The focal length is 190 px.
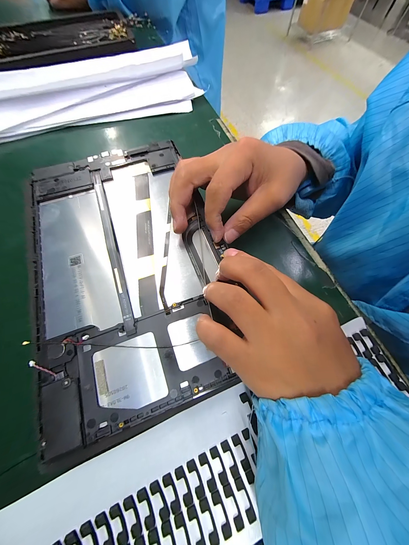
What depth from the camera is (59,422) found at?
0.364ft

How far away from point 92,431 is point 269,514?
3.86 inches

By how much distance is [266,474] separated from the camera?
0.094 m

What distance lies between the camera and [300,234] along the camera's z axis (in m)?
0.198

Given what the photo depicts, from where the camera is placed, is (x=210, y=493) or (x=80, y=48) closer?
(x=210, y=493)

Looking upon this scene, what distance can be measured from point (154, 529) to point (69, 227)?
0.715 feet

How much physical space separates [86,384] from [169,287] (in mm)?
81

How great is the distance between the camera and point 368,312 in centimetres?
17.3

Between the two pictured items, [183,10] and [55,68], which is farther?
[183,10]

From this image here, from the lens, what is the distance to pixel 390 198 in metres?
0.152

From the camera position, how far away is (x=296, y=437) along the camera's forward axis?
88mm

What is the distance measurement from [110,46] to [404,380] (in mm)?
573

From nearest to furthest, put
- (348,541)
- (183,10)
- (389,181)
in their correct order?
1. (348,541)
2. (389,181)
3. (183,10)

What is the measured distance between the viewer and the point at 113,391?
121 millimetres

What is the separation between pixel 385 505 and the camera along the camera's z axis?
0.072 m

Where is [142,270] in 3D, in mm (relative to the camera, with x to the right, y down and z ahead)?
(-49, -1, 152)

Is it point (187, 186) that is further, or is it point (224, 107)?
point (224, 107)

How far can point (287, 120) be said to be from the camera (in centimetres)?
172.3

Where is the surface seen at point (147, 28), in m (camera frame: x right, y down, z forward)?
(-0.103, -0.442, 0.348)

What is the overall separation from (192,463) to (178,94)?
1.446ft

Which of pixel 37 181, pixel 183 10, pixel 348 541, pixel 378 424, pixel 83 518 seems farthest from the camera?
pixel 183 10

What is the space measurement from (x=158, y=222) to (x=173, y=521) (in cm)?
20.3

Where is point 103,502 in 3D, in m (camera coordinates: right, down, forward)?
(-0.060, 0.135, 0.113)
